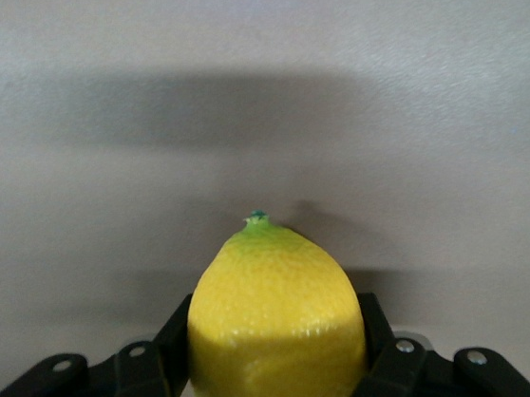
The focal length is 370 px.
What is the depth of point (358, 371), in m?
0.122
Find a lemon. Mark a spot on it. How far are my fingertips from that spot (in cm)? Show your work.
Where the fingertips would meet: pixel (282, 306), depth ≈ 16.4 cm
Lemon: pixel (275, 322), depth ≈ 11.6 cm
Forward = object depth − fingertip depth = 11.6 − 16.4 = -4.8 cm
Right of the fingertips ≈ 0.1 cm
Down from the fingertips ≈ -1.2 cm
Total distance = √(forward² + right² + down²) = √((-4.8)² + 0.1² + (-1.2)²) = 4.9 cm
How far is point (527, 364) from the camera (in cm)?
17.0
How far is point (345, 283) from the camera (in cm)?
13.7
